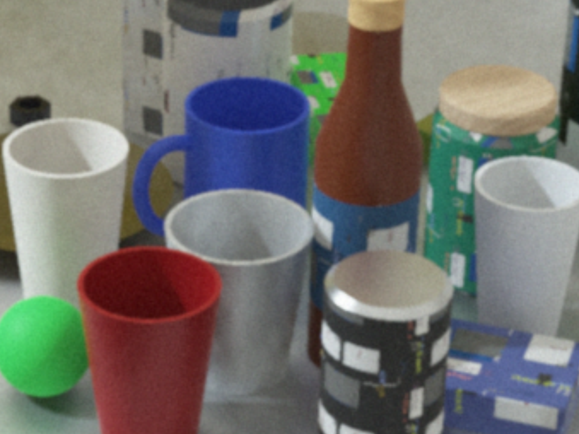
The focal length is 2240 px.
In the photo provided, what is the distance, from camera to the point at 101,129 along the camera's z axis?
131.8 centimetres

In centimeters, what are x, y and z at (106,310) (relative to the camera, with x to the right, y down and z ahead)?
(-10.0, 5.1, 123.0)

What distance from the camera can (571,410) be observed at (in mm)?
1255

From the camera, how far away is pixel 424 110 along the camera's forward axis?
5.229ft

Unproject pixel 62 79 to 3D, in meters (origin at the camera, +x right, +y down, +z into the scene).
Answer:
(-0.164, -0.100, 1.620)

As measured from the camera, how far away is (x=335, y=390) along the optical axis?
1.168 metres

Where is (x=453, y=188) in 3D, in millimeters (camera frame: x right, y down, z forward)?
(98, -17, 1345)

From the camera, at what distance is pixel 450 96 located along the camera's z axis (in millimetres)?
1332

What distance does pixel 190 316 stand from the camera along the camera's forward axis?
3.842 feet

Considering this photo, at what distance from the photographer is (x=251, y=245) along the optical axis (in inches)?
51.23

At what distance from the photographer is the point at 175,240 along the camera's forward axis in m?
1.241

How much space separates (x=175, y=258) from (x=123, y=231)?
18.0 centimetres

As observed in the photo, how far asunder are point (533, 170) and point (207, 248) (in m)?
0.197

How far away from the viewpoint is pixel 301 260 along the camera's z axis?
1244mm
